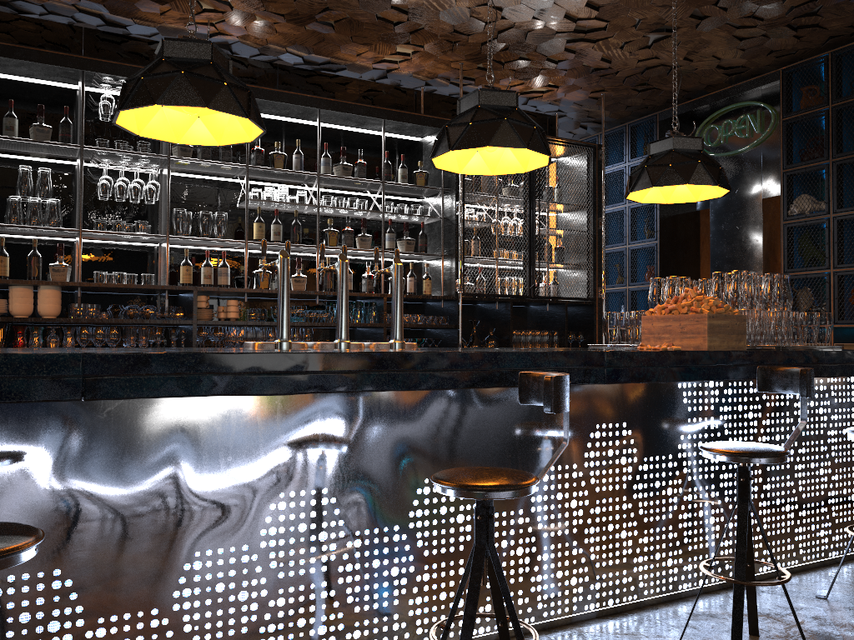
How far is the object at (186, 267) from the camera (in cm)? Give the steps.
Endpoints: (186, 248), (186, 285)
Actual span ≈ 26.8 cm
Span in the image = 285 - 248 = 37 px
Focal length ≈ 740 px
Depth = focal length * actual span / span in the image = 740 * 26.8 / 37 = 536.0 cm
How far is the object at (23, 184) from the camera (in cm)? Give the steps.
Endpoints: (26, 165), (25, 199)
Actual span ≈ 23.3 cm
Span in the image = sqrt((26 - 25)^2 + (199 - 165)^2) = 34 px
Depth = focal length * actual span / span in the image = 740 * 23.3 / 34 = 507.1 cm
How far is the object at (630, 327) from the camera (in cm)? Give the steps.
Endpoints: (630, 311), (630, 343)
Actual span ≈ 18.8 cm
Span in the image = 343 - 311 = 32 px
Depth = focal length * actual span / span in the image = 740 * 18.8 / 32 = 434.8 cm
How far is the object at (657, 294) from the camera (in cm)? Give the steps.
Endpoints: (655, 277), (655, 306)
Actual span ≈ 17.9 cm
Span in the image = 306 - 277 = 29 px
Depth = focal length * actual span / span in the image = 740 * 17.9 / 29 = 456.8 cm
